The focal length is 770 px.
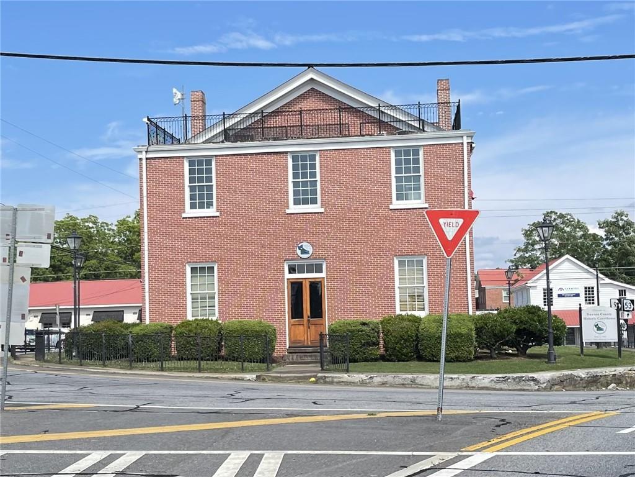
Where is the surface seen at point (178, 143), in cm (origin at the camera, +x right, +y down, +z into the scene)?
(-494, -339, 2730)

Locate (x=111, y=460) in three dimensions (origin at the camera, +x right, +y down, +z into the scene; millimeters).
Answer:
(-2252, 2429, 8398)

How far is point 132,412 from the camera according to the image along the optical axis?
12.2 m

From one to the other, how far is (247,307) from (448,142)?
871 cm

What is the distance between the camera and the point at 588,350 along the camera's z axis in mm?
28109

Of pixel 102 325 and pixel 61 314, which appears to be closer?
pixel 102 325

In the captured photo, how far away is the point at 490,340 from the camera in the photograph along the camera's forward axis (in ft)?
76.4

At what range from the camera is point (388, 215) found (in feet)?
83.8

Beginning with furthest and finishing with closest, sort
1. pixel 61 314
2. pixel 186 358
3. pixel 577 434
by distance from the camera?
pixel 61 314 → pixel 186 358 → pixel 577 434

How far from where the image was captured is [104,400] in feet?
45.7

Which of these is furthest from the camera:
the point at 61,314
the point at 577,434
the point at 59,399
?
the point at 61,314

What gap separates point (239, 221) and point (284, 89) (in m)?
5.66

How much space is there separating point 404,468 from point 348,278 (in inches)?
690

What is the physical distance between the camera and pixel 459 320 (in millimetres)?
23094

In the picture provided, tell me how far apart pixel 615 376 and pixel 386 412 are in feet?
32.9

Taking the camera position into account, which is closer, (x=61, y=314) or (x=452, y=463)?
(x=452, y=463)

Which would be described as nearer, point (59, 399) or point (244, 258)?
point (59, 399)

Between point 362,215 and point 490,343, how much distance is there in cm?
593

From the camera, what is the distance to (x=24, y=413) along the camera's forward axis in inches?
468

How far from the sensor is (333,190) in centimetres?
2588

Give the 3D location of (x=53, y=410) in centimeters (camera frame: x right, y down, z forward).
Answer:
(-427, 277, 1239)

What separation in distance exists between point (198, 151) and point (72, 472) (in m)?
19.2

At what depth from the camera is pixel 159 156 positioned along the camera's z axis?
26266 mm
